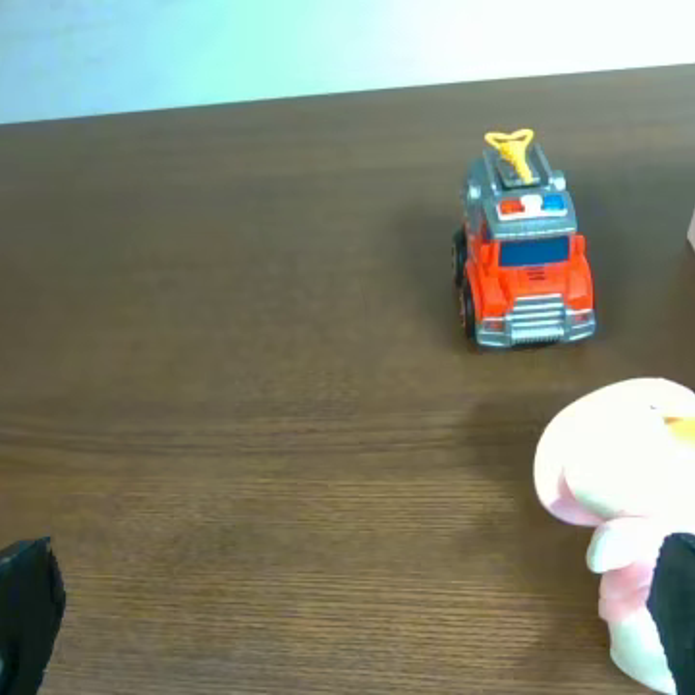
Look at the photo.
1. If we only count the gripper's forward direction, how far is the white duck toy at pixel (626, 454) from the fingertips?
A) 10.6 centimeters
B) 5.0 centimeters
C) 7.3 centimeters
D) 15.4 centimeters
A
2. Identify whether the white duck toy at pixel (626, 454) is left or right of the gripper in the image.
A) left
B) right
B
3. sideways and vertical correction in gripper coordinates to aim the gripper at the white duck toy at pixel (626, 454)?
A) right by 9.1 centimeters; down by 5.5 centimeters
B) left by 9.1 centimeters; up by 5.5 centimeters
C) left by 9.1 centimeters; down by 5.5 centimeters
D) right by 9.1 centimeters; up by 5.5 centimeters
A
